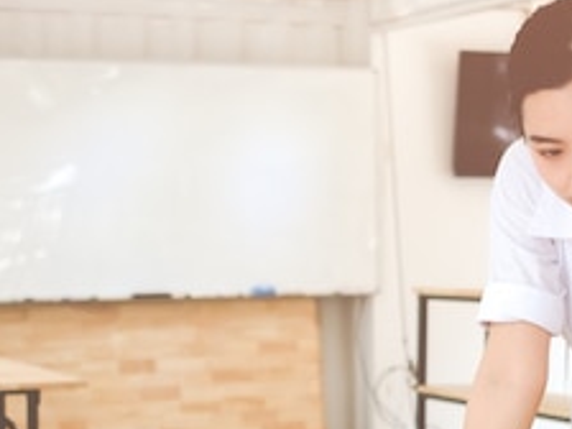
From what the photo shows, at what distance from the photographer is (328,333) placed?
9.24 meters

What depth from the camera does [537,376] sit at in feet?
6.52

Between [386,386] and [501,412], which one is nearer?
[501,412]

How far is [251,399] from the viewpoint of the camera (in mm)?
8813

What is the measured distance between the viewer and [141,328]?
856cm

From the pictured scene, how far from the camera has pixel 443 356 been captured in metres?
9.45

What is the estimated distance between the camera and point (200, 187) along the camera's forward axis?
28.0 ft

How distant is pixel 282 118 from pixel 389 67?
3.08 ft

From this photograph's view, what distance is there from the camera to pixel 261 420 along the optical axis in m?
8.82

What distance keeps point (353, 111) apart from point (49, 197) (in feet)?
6.36

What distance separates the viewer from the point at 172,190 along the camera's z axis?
27.8 feet

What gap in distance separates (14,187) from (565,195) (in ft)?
21.7

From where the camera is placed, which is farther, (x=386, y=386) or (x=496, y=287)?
(x=386, y=386)

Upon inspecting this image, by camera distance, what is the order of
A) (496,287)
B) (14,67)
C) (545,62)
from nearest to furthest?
(545,62) → (496,287) → (14,67)

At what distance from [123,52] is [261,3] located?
36.0 inches

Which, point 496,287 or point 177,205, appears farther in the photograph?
point 177,205

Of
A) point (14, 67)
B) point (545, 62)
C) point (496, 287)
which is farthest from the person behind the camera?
point (14, 67)

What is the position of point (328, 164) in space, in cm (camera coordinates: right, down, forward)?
(25, -29, 892)

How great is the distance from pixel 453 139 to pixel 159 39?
1.99m

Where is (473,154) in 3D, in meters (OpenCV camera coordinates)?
(1.17, -0.37, 9.43)

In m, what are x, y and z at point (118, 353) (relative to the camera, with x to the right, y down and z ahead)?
(-0.94, 0.78, 8.48)

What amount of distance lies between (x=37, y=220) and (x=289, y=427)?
1979mm

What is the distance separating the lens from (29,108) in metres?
8.16
